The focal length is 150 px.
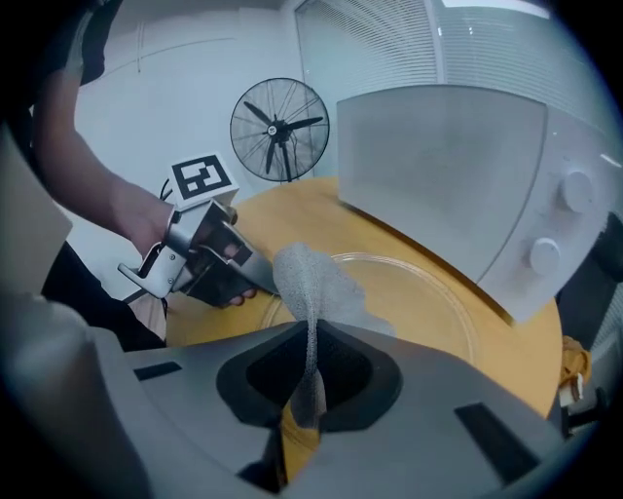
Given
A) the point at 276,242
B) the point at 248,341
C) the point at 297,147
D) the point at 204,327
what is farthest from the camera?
the point at 297,147

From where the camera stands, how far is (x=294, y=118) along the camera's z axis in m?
0.820

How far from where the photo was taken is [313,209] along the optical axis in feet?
1.333

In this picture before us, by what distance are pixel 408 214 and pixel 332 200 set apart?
26.1 cm

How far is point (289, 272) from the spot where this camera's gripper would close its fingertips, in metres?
0.039

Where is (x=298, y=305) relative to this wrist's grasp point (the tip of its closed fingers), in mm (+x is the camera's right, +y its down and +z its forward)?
(-4, -9, 5)

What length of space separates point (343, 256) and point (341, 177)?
0.728 feet

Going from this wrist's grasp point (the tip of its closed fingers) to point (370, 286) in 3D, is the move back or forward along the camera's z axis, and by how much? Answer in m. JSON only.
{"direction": "forward", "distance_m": 0.081}

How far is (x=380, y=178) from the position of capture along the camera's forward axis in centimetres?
24.8

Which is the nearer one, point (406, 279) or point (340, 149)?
point (406, 279)

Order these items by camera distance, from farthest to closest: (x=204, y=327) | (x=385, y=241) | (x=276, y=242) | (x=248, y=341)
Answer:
(x=276, y=242), (x=385, y=241), (x=204, y=327), (x=248, y=341)

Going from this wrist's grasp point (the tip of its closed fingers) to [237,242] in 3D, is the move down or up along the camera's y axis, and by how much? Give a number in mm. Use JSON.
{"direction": "up", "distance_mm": 61}

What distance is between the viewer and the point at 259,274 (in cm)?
15.4

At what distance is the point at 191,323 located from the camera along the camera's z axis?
166mm

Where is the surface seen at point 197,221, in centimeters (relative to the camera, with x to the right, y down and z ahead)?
(-10.4, -2.5, 11.2)

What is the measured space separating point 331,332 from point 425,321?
0.449 feet

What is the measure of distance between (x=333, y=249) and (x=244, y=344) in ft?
0.712

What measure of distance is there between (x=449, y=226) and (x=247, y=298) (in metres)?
0.308

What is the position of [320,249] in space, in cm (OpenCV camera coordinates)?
(1.6, 0.1, 26.9)

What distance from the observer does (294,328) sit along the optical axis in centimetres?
8.9

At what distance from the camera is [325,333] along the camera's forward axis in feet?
0.281

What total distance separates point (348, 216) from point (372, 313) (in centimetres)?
25.1

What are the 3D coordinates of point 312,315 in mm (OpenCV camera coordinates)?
(1, 47, 101)

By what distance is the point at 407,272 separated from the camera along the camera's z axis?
0.196m

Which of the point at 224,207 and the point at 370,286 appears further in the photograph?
the point at 370,286

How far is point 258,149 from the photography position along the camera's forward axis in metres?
0.959

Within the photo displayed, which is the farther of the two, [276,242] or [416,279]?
[276,242]
